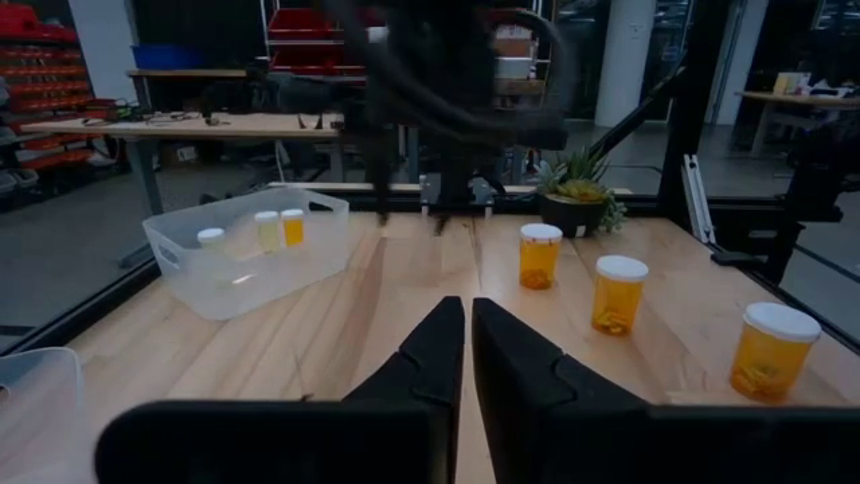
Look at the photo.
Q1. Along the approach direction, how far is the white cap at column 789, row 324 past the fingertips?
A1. 18.6 centimeters forward.

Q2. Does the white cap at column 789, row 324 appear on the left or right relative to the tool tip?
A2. Confirmed: right.

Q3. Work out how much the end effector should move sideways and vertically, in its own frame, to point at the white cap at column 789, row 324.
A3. The gripper should go 25.5 centimeters right and 11.0 centimeters down.

